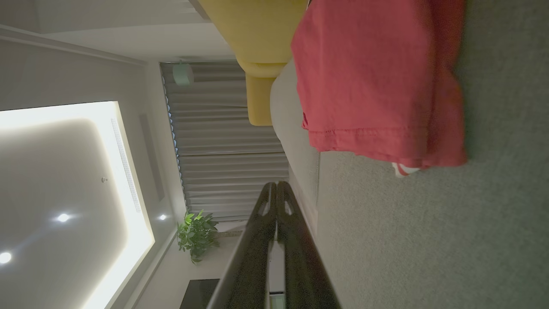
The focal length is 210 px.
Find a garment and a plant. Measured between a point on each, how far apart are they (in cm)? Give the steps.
Garment: pixel (376, 47), depth ~ 13.0 cm
Plant: pixel (197, 230), depth ~ 348.0 cm
Offset across the image ~ 170.6 cm
Depth offset = 348.0 - 13.0 = 335.0 cm
Distance = sqrt(offset across the image**2 + depth offset**2) = sqrt(170.6**2 + 335.0**2) = 375.9 cm
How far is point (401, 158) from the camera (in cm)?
12.6
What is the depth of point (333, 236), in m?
0.323
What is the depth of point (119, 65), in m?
2.804
